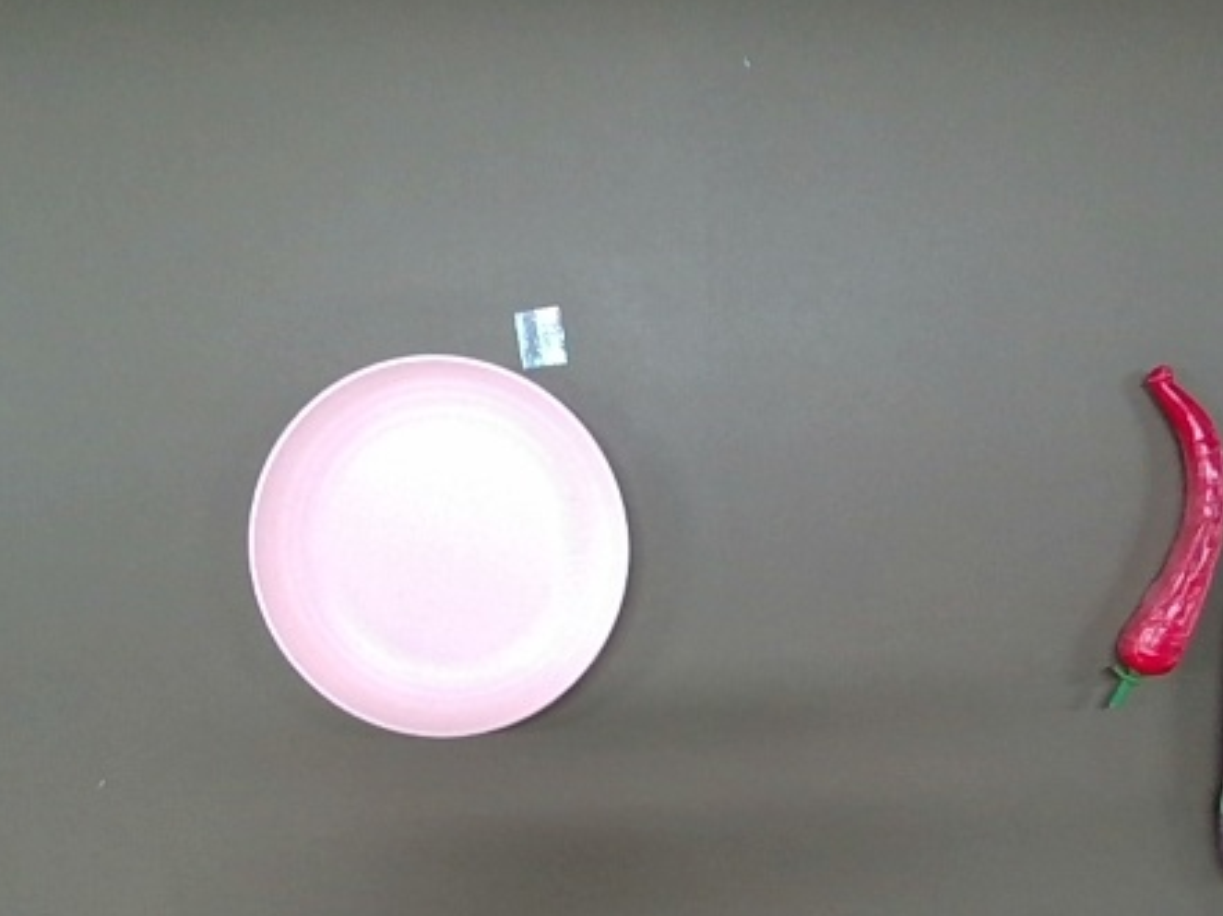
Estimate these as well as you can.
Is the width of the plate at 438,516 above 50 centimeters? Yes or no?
No
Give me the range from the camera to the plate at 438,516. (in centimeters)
56.9 centimeters
